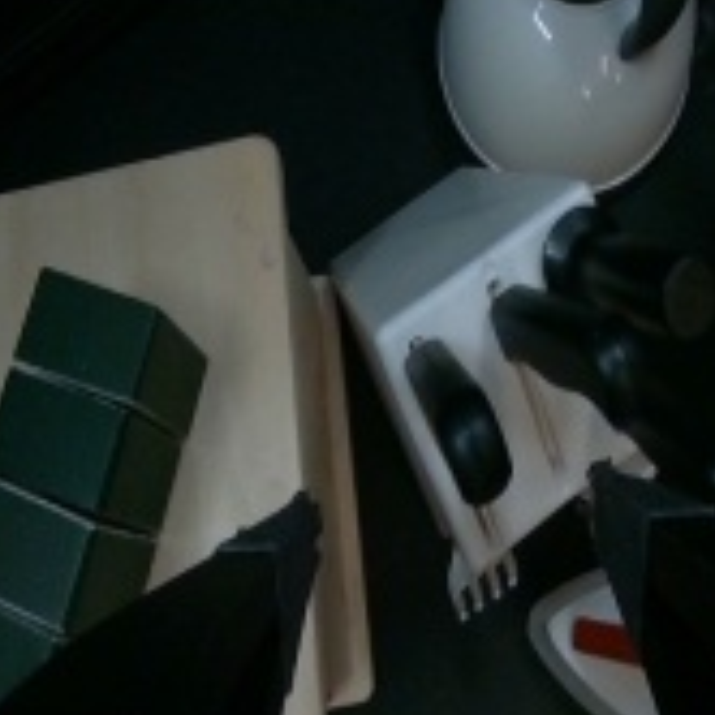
What distance is the point seen at (221, 264) from the camera at?
Answer:
Roughly 22.7cm from the viewpoint.
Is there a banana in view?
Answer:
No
Relative to the camera, is point (458, 643) nearer than point (6, 540)? Write 1 for yes and 0 for no.
Answer:
0
depth from camera for point (83, 251)
Answer:
It's 23.6cm away.
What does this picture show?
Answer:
A dim view past dark gripper fingers of a row of green blocks on a pale wooden surface, beside a white block holding black-handled utensils, a fork, a white rounded vessel and a pale dish with a red item.
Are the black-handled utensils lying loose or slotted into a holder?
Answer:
Slotted into a holder
